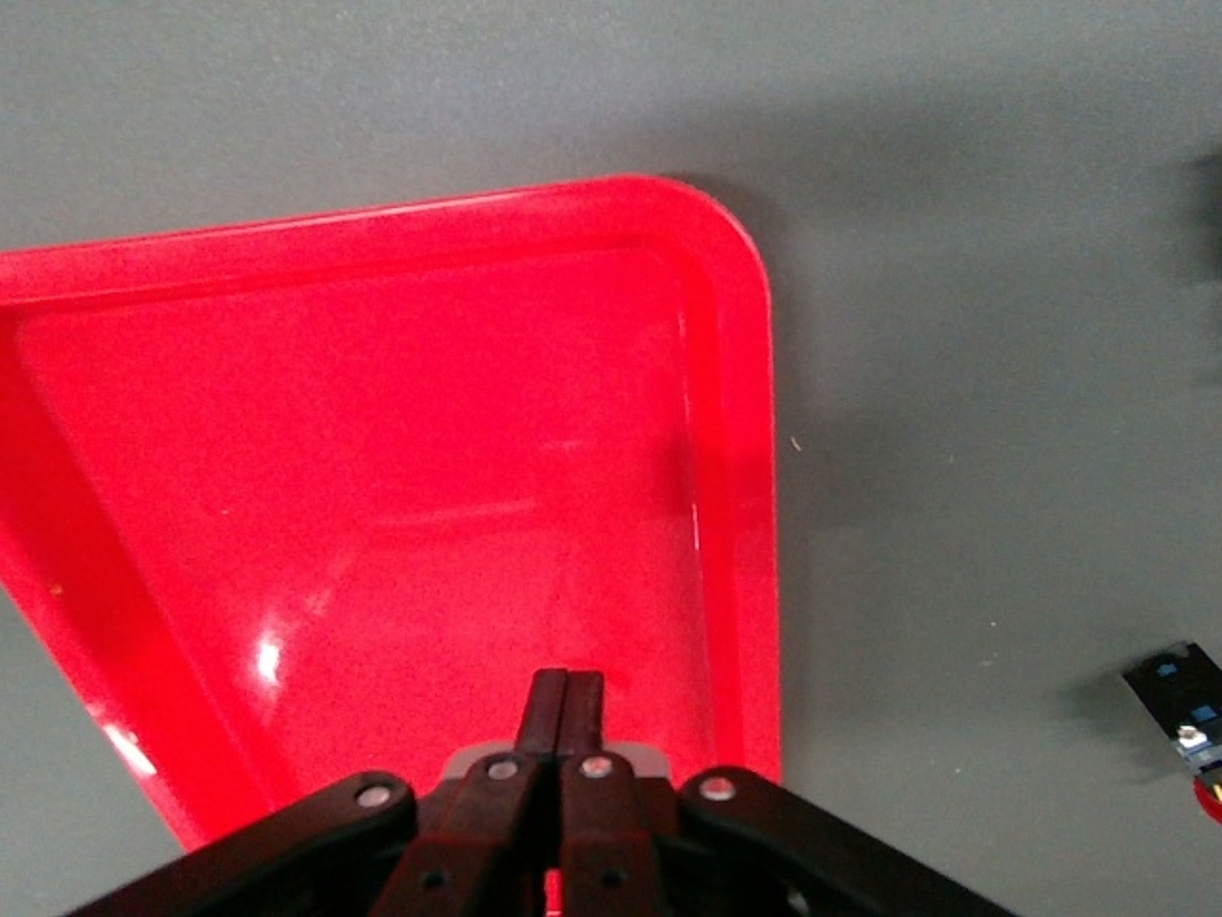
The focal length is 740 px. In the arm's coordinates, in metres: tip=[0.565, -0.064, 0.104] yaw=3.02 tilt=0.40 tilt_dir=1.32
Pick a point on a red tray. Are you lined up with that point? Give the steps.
Red tray: at (346, 472)
Where the gripper would land: (602, 500)
Offset right in the image ≈ -0.089 m
Offset up in the image ≈ 0.011 m
Image right, in the arm's axes = (cos(yaw), sin(yaw)) = (cos(3.02), sin(3.02)) = (-0.993, 0.121)
Image up, in the arm's axes = (-sin(yaw), cos(yaw)) = (-0.121, -0.993)
Move = offset right × image right + offset up × image up = -0.089 × (-0.993, 0.121) + 0.011 × (-0.121, -0.993) = (0.087, -0.022) m
Target = tip + move = (0.565, -0.064) + (0.087, -0.022) = (0.652, -0.086) m
Distance to move = √(0.087² + (-0.022)²) = 0.090 m
Lined up (within 0.02 m)? 0.090 ≥ 0.02, so no
